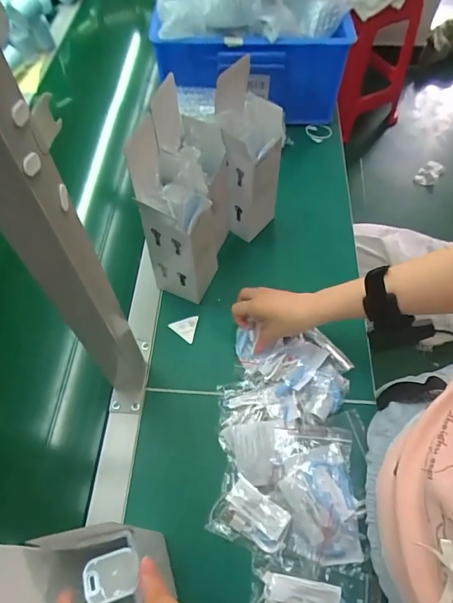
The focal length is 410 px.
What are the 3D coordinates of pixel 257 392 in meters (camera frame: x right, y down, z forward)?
(0.040, 0.115, 0.519)

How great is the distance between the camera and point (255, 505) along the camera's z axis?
0.455m

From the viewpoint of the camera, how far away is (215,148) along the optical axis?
20.87 inches

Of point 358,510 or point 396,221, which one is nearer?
point 358,510

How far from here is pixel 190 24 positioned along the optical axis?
0.657 m

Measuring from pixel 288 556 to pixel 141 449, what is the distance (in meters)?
0.207

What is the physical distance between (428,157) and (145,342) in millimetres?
1889

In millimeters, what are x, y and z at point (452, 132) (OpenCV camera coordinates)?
(1136, -848, 2065)

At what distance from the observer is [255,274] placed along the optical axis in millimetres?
748

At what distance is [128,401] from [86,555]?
9.16 inches

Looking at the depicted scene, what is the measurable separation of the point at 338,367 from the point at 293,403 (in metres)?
0.077

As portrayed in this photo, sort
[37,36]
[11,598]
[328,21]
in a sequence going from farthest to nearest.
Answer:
[37,36] > [328,21] > [11,598]

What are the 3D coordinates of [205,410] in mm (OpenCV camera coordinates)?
(-28, 143, 536)

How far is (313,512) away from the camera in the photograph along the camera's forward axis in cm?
44.2

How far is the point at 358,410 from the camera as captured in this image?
524mm

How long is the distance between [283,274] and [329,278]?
0.085 metres

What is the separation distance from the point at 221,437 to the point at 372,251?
90.8cm

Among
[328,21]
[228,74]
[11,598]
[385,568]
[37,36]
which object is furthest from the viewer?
[37,36]

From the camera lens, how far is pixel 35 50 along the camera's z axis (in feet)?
2.942

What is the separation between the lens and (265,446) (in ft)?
1.589

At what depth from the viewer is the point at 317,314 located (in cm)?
48.0

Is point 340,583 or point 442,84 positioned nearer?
point 340,583

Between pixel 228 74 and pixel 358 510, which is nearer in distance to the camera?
pixel 358 510
